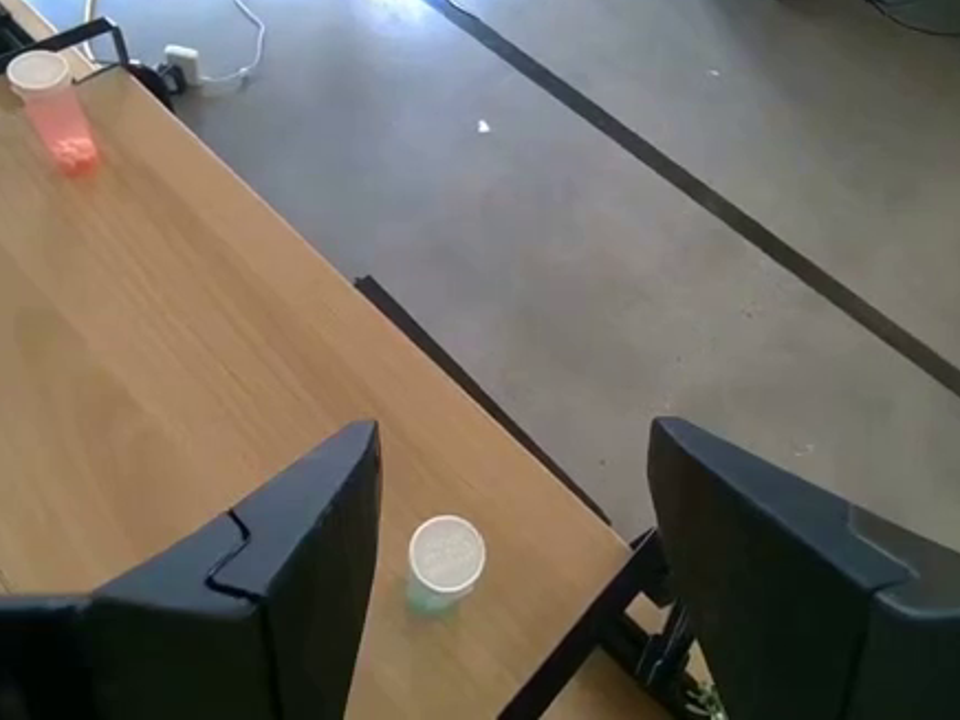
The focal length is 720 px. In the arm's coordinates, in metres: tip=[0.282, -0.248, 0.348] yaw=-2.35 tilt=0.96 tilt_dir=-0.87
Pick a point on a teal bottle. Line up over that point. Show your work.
Teal bottle: pixel (443, 562)
Spot straight below the gripper: (419, 668)
Error right in the image ≈ 0.002 m
Error up in the image ≈ 0.024 m
Image right, in the arm's axes = (cos(yaw), sin(yaw)) = (cos(-2.35), sin(-2.35)) = (-0.703, -0.711)
Image up, in the arm's axes = (-sin(yaw), cos(yaw)) = (0.711, -0.703)
Move = error right · image right + error up · image up = 0.002 · (-0.703, -0.711) + 0.024 · (0.711, -0.703) = (0.016, -0.018) m
New position = tip + move = (0.282, -0.248) + (0.016, -0.018) = (0.298, -0.266) m
Length of the move = √(0.016² + (-0.018)²) = 0.024 m
Lined up already (within 0.02 m)? 0.024 ≥ 0.02, so no
